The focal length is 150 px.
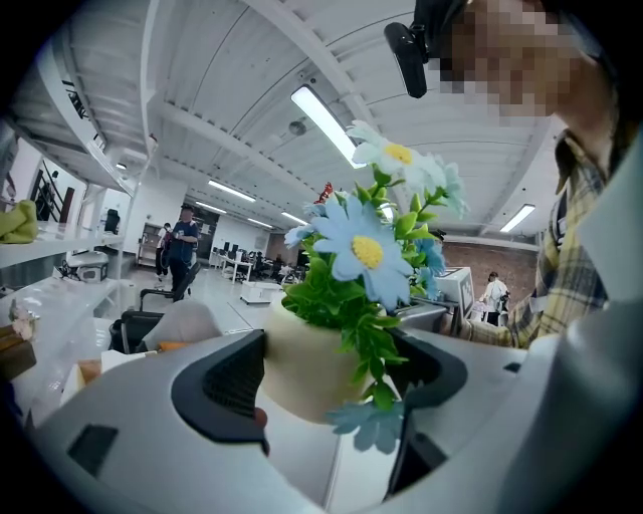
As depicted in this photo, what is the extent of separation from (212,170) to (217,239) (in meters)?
2.38

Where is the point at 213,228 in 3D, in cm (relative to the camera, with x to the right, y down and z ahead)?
(-405.7, -102.5, 484.8)

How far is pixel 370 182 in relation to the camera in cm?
310.5

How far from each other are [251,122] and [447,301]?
3.01 meters

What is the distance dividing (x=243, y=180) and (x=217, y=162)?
891 millimetres

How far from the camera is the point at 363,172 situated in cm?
280.2

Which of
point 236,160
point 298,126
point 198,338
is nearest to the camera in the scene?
point 198,338

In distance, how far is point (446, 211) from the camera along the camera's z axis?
294.4 centimetres

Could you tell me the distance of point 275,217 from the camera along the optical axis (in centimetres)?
500.3

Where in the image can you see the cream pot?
(301, 356)

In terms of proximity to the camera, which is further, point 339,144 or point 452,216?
point 452,216

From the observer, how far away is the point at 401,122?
1455 mm

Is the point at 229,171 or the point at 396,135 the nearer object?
the point at 396,135

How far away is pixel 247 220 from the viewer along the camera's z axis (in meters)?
5.04

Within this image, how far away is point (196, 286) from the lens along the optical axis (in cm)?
328.3

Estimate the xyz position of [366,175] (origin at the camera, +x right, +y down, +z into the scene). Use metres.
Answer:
(0.893, -1.694, 2.888)

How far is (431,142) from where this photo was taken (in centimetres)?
156.7

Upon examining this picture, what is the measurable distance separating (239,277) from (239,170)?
11.560 feet
